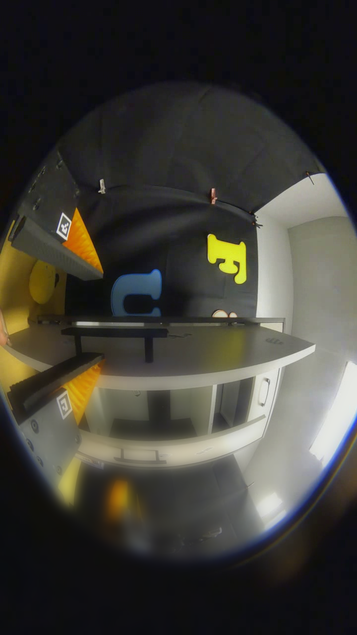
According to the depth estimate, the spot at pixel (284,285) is 1320mm from the camera.
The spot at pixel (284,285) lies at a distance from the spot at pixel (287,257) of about 374mm.
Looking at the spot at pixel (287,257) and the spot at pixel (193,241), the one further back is the spot at pixel (287,257).
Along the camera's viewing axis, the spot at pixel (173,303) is 919mm out.
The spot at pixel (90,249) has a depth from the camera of 104mm.
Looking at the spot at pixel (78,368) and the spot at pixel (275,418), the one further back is the spot at pixel (275,418).
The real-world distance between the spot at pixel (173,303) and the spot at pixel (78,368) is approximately 841mm.
